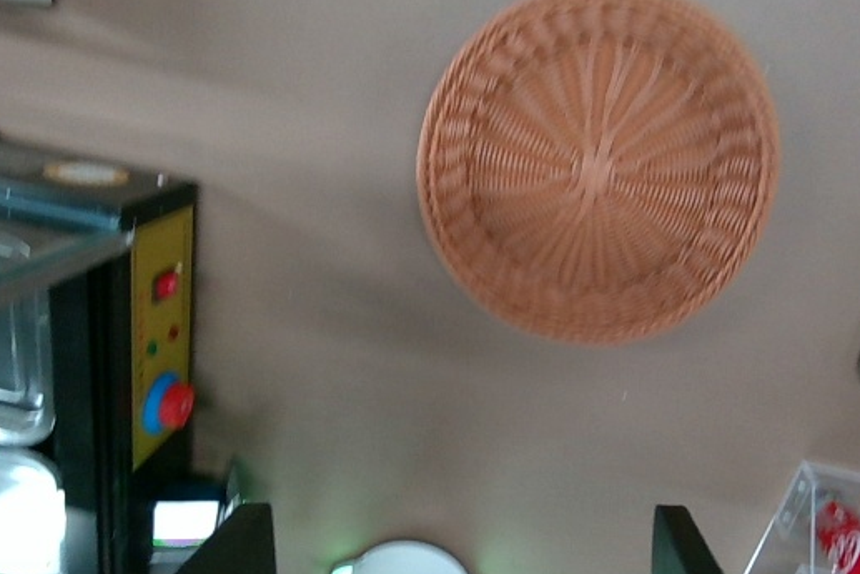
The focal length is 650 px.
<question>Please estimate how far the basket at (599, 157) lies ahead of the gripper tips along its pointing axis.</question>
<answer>Approx. 42.5 cm</answer>
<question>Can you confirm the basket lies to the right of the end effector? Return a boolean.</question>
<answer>True</answer>
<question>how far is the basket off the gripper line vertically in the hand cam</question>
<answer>Up 11.6 cm</answer>
